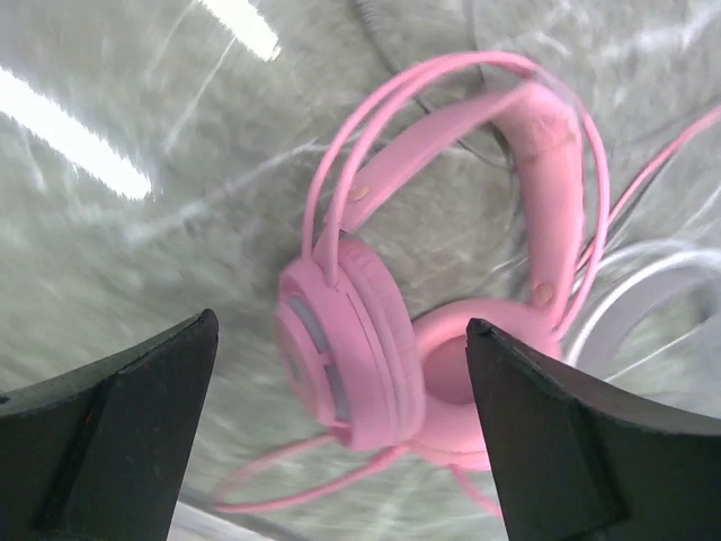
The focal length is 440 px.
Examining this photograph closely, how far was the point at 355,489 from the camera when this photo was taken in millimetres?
345

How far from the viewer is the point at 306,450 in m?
0.316

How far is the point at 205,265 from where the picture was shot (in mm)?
247

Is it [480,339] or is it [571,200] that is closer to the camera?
[480,339]

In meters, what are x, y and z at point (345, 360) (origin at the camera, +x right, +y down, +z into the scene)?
(-0.006, 0.036, 0.186)

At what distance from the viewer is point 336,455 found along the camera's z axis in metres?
0.326

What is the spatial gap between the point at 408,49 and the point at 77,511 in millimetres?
238

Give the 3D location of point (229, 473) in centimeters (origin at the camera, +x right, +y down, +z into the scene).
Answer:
(-9.0, 14.0, 30.5)

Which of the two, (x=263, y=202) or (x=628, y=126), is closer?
(x=263, y=202)

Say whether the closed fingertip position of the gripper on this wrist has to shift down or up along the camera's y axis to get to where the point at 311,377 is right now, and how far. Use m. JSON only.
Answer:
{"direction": "down", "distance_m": 0.028}

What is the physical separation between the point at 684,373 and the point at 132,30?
505mm

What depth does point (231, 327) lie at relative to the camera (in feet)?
0.869

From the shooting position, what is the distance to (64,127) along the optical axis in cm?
20.4

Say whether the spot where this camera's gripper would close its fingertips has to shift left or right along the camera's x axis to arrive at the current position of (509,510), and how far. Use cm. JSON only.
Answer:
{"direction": "right", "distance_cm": 4.3}

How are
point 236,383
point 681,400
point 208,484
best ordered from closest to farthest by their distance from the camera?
point 236,383
point 208,484
point 681,400

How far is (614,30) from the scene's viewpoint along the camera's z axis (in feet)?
0.866

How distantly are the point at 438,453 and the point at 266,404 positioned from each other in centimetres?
12.0

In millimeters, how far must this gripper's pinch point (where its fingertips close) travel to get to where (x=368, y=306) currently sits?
38

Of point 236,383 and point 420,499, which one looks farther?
point 420,499

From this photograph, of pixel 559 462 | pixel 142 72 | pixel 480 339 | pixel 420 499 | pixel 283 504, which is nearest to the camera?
pixel 559 462

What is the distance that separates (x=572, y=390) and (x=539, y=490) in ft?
0.073

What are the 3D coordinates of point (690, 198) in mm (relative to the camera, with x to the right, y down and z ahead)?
(252, -57, 332)

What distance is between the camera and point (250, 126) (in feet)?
0.744

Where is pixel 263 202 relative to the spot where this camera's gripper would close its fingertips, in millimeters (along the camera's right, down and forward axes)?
(-47, -57, 93)

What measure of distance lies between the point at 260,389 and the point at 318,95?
18.3 cm

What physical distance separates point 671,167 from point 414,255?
205 mm

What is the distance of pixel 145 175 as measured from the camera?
221mm
